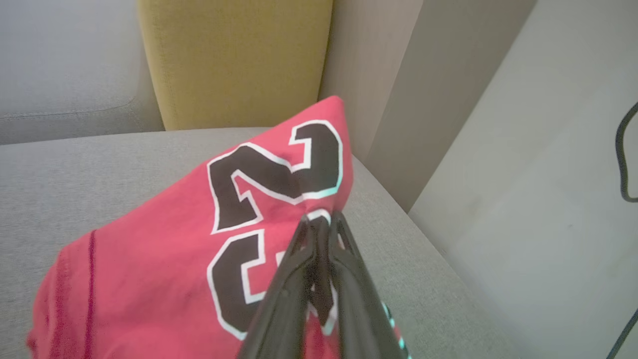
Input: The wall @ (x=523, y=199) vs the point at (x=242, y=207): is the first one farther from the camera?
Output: Yes.
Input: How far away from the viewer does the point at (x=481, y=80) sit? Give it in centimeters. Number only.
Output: 43.0
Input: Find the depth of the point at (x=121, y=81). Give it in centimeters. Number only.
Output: 48.1
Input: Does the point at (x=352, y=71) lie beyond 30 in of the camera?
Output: No.
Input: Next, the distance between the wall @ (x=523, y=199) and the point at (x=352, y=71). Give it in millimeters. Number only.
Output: 370
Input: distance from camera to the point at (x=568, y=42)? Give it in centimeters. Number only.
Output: 33.2
